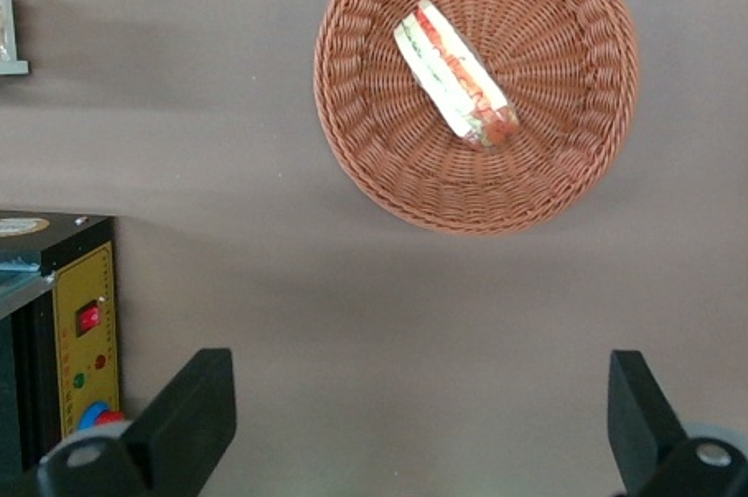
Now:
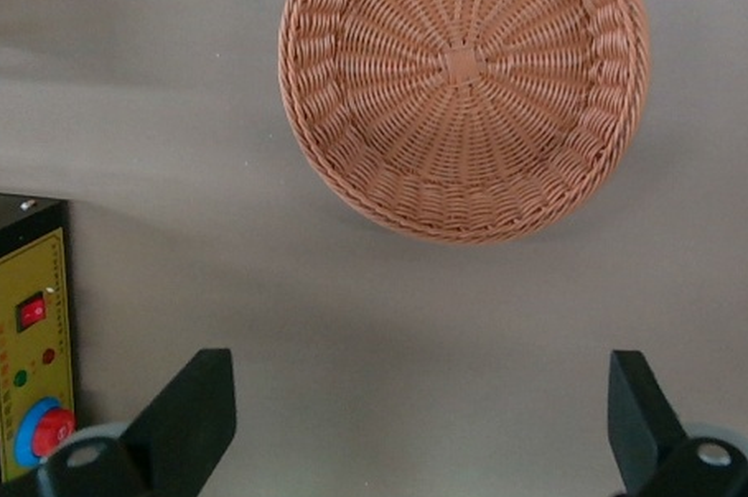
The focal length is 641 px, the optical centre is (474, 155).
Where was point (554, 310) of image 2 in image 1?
[564, 296]
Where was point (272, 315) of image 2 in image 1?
[306, 315]
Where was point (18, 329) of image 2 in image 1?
[78, 334]
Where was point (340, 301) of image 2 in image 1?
[368, 299]
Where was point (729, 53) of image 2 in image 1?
[706, 58]
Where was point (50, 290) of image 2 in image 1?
[101, 299]
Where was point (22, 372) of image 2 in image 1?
[80, 375]
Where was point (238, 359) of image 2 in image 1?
[274, 359]
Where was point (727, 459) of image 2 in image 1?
on the gripper
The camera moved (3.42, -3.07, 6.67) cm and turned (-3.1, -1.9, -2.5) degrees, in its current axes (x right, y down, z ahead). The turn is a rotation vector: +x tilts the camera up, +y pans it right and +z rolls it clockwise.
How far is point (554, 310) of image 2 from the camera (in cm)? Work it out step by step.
Match in image 1: (564, 296)
Lens distortion: small
Corrected for the turn = (564, 296) rotated by (3.1, 1.9, 2.5) degrees = (579, 265)
Parallax in y = 265 - 310 = -45 px
Pixels from centre = 265 - 155 = 110 px
Depth = (focal length * move down - pixels from centre * move ahead) / parallax = (641 * (-3.07) - 110 * 6.67) / (-45) = (-1967.87 - 733.7) / (-45) = -2701.57 / (-45) = 60.0 cm
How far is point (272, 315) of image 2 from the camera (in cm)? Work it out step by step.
Match in image 1: (306, 315)
Lens distortion: small
Corrected for the turn = (306, 315) rotated by (3.1, 1.9, 2.5) degrees = (324, 271)
Parallax in x = 324 - 272 = 52 px
Pixels from centre = 324 - 474 = -150 px
Depth = (focal length * move right - pixels from centre * move ahead) / parallax = (641 * 3.42 - (-150) * 6.67) / 52 = (2192.22 - (-1000.5)) / 52 = 3192.72 / 52 = 61.4 cm
